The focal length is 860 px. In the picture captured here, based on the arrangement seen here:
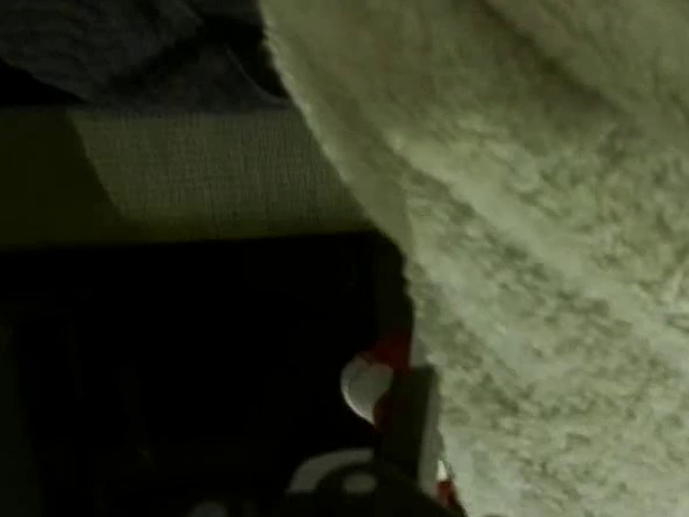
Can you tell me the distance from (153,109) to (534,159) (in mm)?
516

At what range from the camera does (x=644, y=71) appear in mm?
136

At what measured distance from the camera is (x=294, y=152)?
2.108 feet

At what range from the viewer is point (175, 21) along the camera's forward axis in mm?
603

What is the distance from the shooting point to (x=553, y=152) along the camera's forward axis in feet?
0.480

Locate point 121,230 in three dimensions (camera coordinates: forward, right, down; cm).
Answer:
(67.1, -15.7, -1.9)

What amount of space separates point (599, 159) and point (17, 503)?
1.660 feet

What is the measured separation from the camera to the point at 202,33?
2.013 feet

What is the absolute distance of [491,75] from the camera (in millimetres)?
146

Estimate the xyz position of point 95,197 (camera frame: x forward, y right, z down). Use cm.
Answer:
(66.7, -17.3, -4.2)

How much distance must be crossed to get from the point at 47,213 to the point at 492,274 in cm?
57.3

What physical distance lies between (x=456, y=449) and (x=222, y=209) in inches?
19.90

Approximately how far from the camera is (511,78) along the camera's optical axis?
145 millimetres

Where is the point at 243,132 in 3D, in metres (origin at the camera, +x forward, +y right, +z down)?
(0.638, -0.068, -0.088)

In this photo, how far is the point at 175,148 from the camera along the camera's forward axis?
0.644 metres

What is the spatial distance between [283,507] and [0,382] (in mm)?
471

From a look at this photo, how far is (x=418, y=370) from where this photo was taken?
151mm
